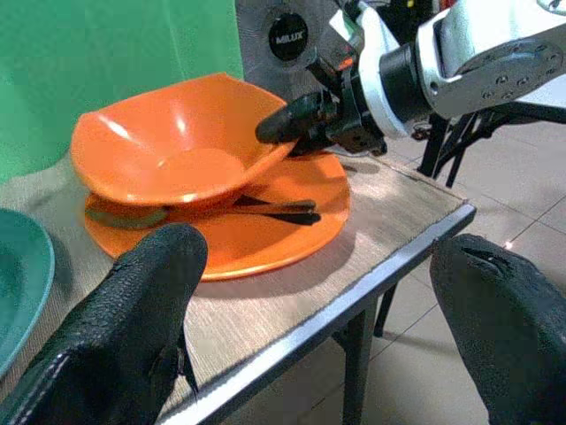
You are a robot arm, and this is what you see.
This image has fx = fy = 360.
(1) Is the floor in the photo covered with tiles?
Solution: Yes, it is tiled.
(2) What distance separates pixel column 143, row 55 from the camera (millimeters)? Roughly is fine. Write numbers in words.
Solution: three hundred eighty-five millimetres
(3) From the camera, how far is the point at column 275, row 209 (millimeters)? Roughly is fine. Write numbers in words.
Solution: two hundred eighty-one millimetres
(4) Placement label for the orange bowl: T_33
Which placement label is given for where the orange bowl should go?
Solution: T_33
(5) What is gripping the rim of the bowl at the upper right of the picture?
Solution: A robot arm's gripper
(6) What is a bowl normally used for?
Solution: It is used for holding food, such as soup or cereal.
